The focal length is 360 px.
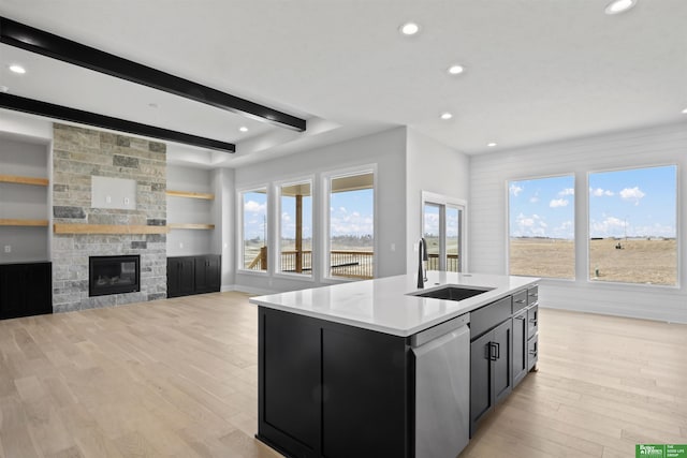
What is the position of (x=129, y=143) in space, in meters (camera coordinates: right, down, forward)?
(-4.17, -1.67, 6.93)

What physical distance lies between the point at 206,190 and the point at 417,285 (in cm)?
751

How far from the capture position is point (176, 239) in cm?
855

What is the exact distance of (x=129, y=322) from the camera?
5398 mm

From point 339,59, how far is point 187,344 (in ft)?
11.9

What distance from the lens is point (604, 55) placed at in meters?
3.30

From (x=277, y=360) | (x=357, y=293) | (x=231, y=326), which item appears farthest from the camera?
(x=231, y=326)

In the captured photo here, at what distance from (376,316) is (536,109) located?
4287 mm

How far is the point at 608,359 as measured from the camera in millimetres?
3715

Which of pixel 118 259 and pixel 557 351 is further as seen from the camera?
pixel 118 259

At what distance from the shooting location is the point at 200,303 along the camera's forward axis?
6.95 metres

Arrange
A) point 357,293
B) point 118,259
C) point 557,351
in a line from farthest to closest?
point 118,259
point 557,351
point 357,293

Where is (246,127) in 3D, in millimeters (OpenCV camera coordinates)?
(-1752, -1839, 6426)

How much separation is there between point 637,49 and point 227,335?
533 cm

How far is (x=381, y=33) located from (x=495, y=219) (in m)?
5.08

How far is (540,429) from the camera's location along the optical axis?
2.39m

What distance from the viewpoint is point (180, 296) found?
7660 mm

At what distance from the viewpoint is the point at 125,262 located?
6871 mm

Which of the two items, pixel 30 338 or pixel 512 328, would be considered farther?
pixel 30 338

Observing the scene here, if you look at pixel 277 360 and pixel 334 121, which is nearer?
pixel 277 360

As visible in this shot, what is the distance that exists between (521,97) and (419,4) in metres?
2.31

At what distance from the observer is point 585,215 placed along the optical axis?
6.09 meters

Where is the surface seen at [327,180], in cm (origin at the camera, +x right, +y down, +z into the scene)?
(-29, -90, 665)
